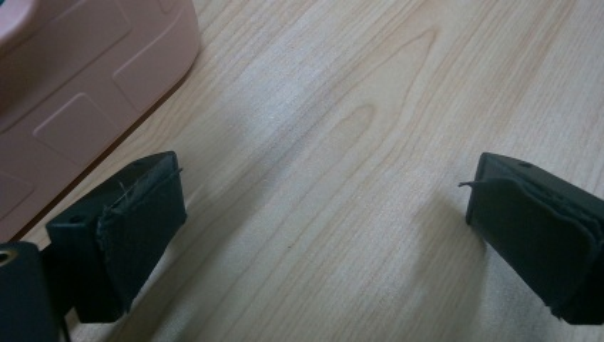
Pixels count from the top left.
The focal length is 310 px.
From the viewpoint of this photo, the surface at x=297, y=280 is 3.6 in away.
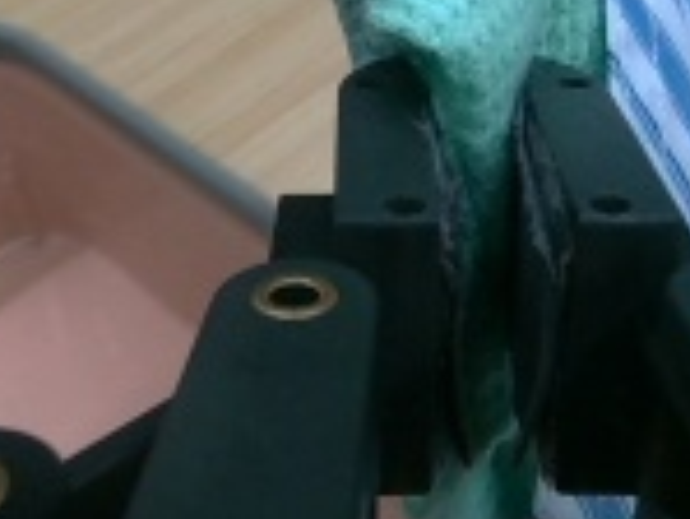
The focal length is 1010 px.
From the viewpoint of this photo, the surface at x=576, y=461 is 3.4 in away.
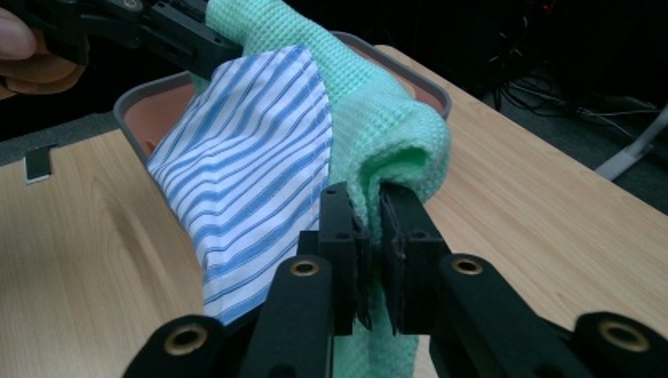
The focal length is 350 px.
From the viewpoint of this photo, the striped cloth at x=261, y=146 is 5.7 in away.
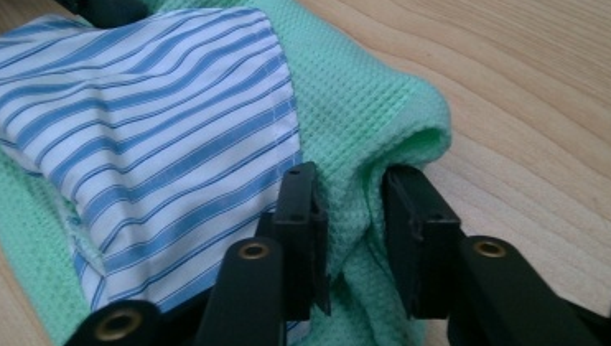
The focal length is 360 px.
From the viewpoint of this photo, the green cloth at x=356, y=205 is 3.5 in away.
